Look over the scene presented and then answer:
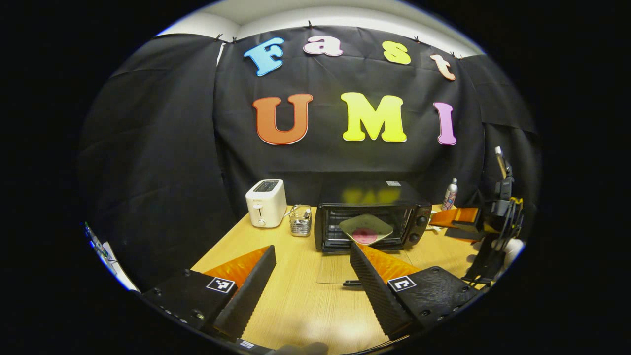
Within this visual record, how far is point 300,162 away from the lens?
2.527 ft

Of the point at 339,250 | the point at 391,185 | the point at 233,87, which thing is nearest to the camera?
the point at 339,250

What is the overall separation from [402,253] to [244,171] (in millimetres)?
846

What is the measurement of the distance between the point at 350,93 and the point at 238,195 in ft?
2.915

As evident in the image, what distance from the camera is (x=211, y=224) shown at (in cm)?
70.7

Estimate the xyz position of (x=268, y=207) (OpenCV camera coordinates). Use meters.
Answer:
(-0.165, 0.107, 0.539)

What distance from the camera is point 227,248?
437mm

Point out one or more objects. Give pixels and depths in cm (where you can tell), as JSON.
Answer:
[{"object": "small wire basket", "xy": [300, 221]}, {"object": "white toaster", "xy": [266, 202], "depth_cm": 53.2}, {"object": "electric oven", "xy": [371, 217]}, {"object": "wooden table", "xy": [316, 305]}]

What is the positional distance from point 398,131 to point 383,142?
0.114 m

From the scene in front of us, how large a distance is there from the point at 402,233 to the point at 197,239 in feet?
3.057

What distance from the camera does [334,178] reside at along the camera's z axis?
0.771 meters

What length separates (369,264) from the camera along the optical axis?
100 millimetres

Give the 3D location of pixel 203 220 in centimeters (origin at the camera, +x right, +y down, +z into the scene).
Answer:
(-58.8, 23.9, 66.3)

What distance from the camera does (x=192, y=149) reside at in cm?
56.6

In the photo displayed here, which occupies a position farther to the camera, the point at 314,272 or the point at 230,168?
the point at 230,168

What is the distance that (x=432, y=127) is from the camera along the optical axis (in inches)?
25.20

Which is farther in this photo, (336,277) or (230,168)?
(230,168)

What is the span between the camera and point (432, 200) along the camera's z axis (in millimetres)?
745
